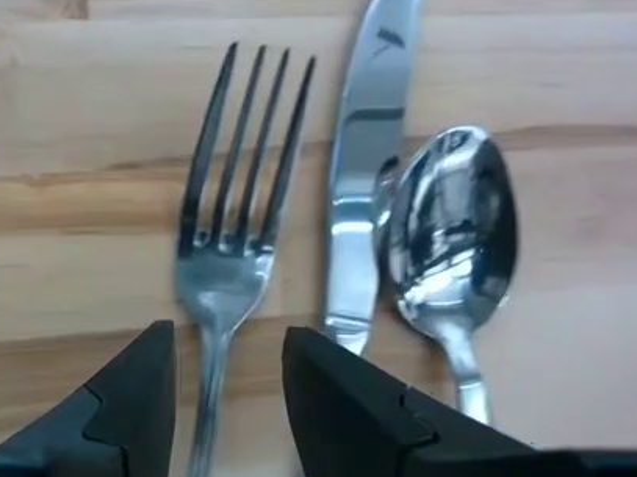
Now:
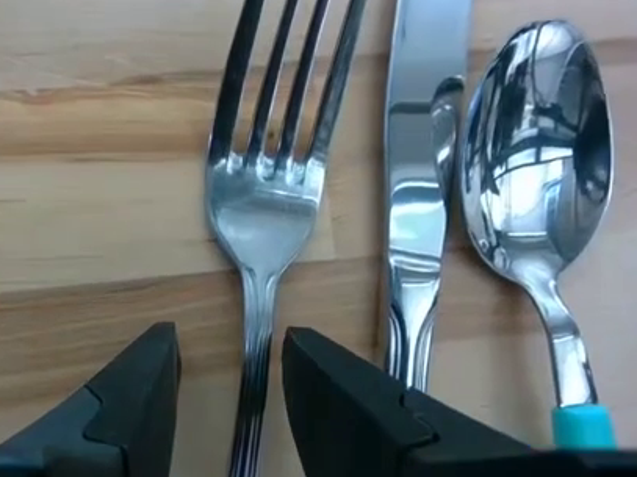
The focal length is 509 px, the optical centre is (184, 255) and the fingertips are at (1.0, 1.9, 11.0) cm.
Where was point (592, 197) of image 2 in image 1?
[500, 272]
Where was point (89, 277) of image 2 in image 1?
[79, 329]
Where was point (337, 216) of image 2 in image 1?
[285, 279]
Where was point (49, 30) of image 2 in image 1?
[51, 125]
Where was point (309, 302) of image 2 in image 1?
[258, 351]
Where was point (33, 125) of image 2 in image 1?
[36, 204]
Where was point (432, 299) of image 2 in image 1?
[361, 349]
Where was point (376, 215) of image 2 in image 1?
[318, 278]
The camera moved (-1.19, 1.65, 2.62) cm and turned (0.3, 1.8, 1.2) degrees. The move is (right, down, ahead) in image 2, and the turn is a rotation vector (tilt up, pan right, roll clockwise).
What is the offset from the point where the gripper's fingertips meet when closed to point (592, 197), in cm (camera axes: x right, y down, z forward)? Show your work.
In image 1: (500, 272)
Lens distortion: small
Corrected for the turn = (500, 272) rotated by (-0.3, -1.8, -1.2) degrees = (479, 268)
Shift in x = 479 - 592 = -113 px
Pixels from centre = 479 - 184 = 295 px
Depth = (focal length * move right - pixels from centre * move ahead) / shift = (509 * (-1.19) - 295 * 2.62) / (-113) = (-605.71 - 772.9) / (-113) = -1378.61 / (-113) = 12.2 cm
Right of the camera = (x - centre x) * depth / focal length = (592 - 184) * 12.2 / 509 = 9.8 cm
Down from the camera = (y - centre y) * depth / focal length = (197 - 255) * 12.2 / 509 = -1.4 cm
From the fingertips = (right, down, depth) - fingertips = (9.8, -1.4, 12.2) - (1.0, 1.9, 11.0) = (8.8, -3.3, 1.2) cm
Is that point where the fingertips would close? no
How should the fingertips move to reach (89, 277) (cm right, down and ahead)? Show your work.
In image 1: (79, 329)
Lens distortion: small
Corrected for the turn = (79, 329) rotated by (-0.3, -1.8, -1.2) degrees = (64, 335)
Shift in y = 335 - 277 = 58 px
Pixels from centre = 335 - 255 = 80 px
Depth = (focal length * move down - pixels from centre * move ahead) / shift = (509 * 1.65 - 80 * 2.62) / 58 = (839.85 - 209.6) / 58 = 630.25 / 58 = 10.9 cm
Right of the camera = (x - centre x) * depth / focal length = (89 - 184) * 10.9 / 509 = -2.0 cm
Down from the camera = (y - centre y) * depth / focal length = (277 - 255) * 10.9 / 509 = 0.5 cm
From the fingertips = (right, down, depth) - fingertips = (-2.0, 0.5, 10.9) - (1.0, 1.9, 11.0) = (-3.0, -1.4, -0.1) cm
Is that point where the fingertips would close? maybe
